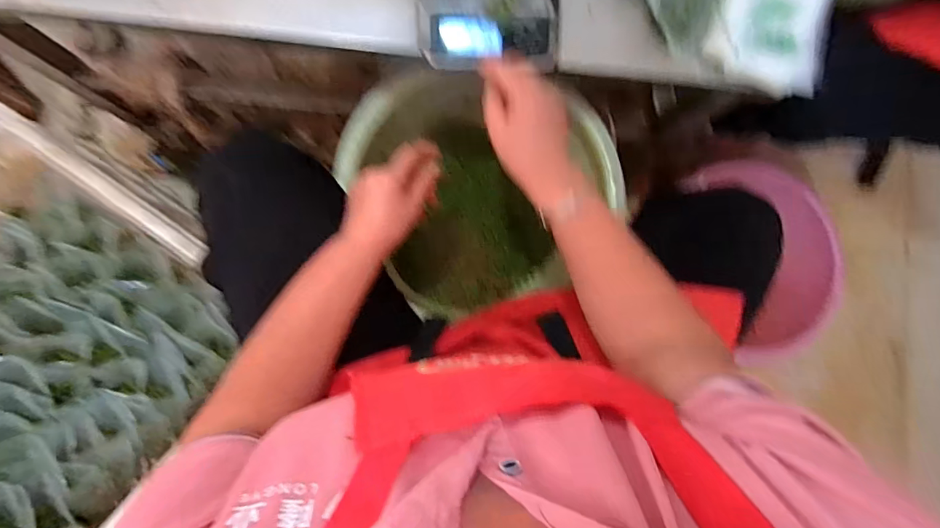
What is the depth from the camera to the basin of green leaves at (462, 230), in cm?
69.3
